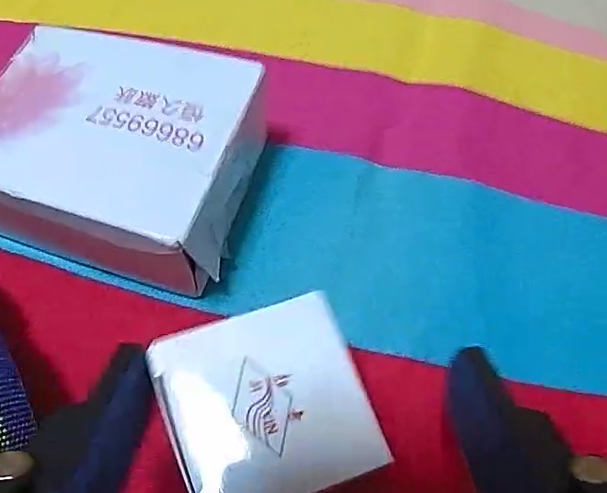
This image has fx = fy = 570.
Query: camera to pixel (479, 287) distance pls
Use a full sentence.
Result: Pixel (479, 287) lies at roughly 16.6 cm from the camera.
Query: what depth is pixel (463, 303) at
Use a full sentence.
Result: The scene depth at pixel (463, 303) is 16.4 cm.
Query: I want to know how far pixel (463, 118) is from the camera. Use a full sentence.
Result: The image puts pixel (463, 118) at a depth of 19.8 cm.
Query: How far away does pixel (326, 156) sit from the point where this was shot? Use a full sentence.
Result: Measured from the camera, pixel (326, 156) is 18.8 cm away.
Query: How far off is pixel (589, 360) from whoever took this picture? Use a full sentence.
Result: The image puts pixel (589, 360) at a depth of 15.6 cm.
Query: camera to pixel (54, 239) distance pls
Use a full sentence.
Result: From the lens, pixel (54, 239) is about 15.6 cm away.
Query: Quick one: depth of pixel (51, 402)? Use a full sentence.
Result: From the look of it, pixel (51, 402) is 14.7 cm from the camera.
